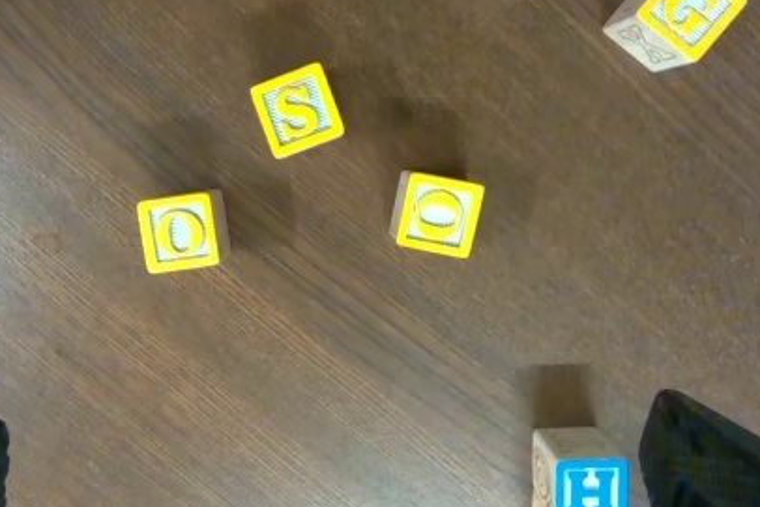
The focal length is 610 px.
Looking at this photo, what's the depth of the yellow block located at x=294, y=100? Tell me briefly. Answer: In camera coordinates, the yellow block located at x=294, y=100 has a depth of 24.2 cm.
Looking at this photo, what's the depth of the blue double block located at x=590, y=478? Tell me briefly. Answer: In camera coordinates, the blue double block located at x=590, y=478 has a depth of 25.5 cm.
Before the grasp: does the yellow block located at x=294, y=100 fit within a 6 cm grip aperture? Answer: Yes.
